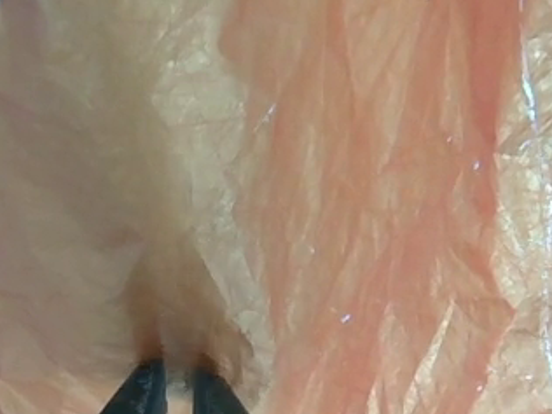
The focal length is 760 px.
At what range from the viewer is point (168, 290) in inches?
6.21

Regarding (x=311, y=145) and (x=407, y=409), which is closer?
(x=311, y=145)

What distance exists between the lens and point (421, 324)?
18.2cm

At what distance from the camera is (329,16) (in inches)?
5.95

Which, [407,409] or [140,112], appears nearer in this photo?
[140,112]

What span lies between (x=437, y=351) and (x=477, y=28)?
0.074 metres

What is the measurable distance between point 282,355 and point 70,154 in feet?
0.216

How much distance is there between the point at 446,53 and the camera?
16.0 cm

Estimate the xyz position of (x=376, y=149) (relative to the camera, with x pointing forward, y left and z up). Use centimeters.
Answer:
(16.4, -2.0, 1.2)

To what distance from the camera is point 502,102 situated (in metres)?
0.164

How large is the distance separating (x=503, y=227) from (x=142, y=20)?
0.300 feet

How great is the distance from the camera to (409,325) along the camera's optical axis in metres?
0.181

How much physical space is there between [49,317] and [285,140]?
0.063 m

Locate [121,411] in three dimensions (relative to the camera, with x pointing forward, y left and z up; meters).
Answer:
(0.110, 0.023, -0.031)

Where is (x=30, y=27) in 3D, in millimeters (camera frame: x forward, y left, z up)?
(143, 47, 34)

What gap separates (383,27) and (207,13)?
3.6cm

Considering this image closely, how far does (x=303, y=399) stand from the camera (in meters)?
0.179

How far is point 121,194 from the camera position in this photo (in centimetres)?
15.3

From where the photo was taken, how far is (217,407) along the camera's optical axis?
11.4 cm

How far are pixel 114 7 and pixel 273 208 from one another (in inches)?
2.00

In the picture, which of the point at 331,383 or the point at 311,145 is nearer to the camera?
the point at 311,145
